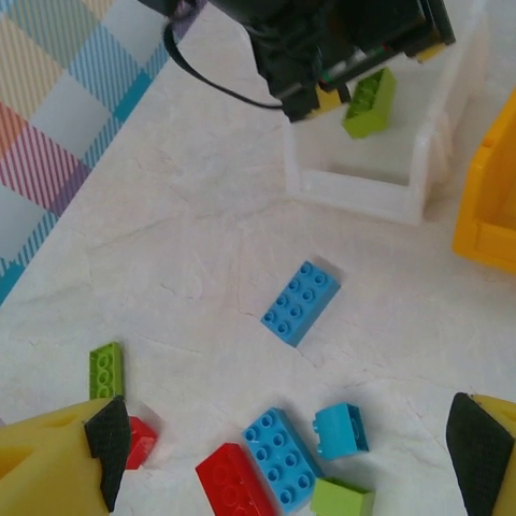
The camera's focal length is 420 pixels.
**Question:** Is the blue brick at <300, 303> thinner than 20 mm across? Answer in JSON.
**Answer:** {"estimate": false}

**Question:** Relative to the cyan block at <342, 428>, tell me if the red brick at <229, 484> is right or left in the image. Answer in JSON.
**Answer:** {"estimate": "left"}

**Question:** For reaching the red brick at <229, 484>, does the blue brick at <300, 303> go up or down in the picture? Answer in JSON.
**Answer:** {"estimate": "down"}

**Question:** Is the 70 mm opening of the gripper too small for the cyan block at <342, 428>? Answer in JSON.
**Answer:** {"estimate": false}

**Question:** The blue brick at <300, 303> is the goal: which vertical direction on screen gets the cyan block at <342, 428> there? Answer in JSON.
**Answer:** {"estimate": "up"}

